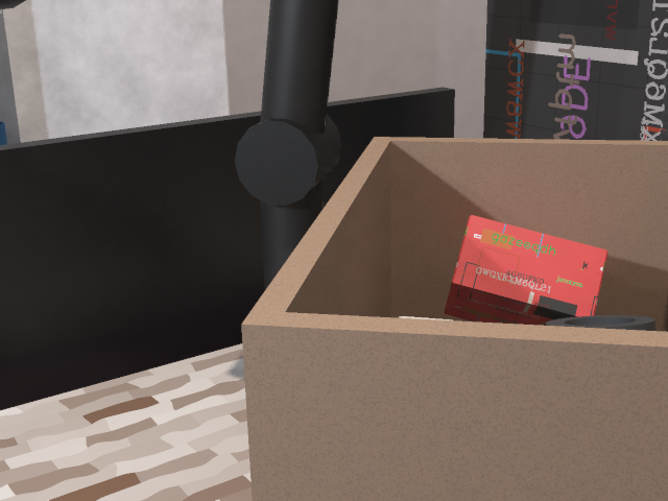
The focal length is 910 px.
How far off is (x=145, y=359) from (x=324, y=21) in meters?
0.385

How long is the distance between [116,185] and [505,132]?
1.238ft

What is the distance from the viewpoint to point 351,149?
0.912 meters

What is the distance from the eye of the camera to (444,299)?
58.8cm

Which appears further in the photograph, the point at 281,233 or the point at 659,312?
the point at 281,233

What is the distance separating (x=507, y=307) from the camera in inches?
19.74

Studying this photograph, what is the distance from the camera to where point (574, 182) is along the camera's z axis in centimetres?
54.9

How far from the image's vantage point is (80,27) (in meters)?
1.334

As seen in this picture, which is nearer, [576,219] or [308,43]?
[576,219]

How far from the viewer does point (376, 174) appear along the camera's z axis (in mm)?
506

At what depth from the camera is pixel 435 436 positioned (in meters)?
0.296

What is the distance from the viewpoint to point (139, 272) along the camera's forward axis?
81.9 centimetres

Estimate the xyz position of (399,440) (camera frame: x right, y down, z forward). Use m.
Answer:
(0.021, 0.062, 0.299)

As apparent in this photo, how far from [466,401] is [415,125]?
0.685 meters

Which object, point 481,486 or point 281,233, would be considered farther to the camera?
point 281,233

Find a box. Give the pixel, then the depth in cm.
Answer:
[523, 276], 49.0 cm

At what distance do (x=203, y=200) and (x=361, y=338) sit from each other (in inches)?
22.27

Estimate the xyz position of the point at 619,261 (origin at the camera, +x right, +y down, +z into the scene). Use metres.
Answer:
(0.175, 0.007, 0.559)
